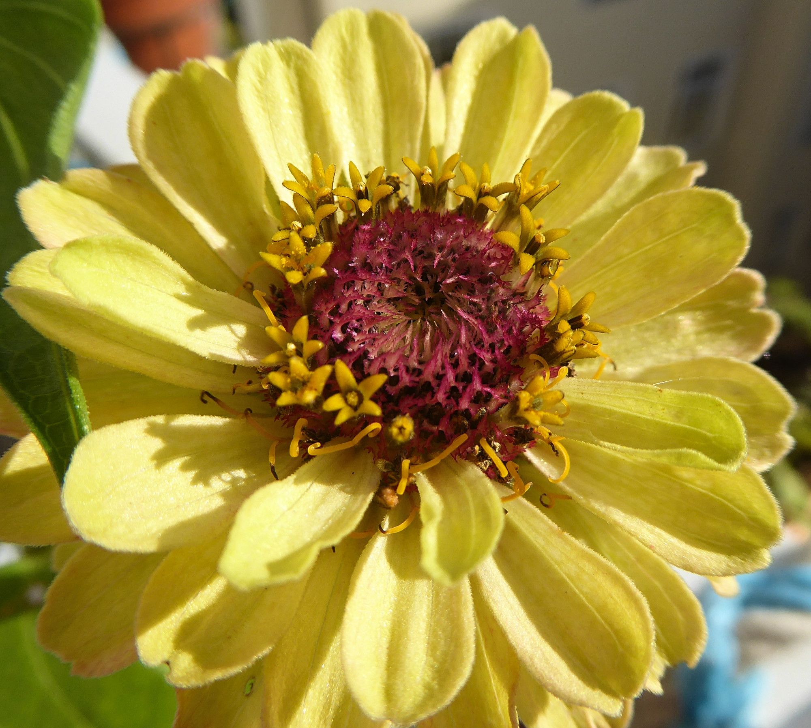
Input: distance from the star-shaped yellow floret seen at (353, 395) to the magenta center seen at (427, 320)?
Output: 1.2 centimeters
Input: Looking at the picture, what's the actual width of the magenta center?
Output: 2.3 centimeters
Input: Need depth of the magenta center from the camera.
Output: 9.8 centimeters
Input: Can you measure the chartreuse petal seen at (674, 507) to the yellow stamen seen at (347, 444)?
Output: 3.0 centimeters
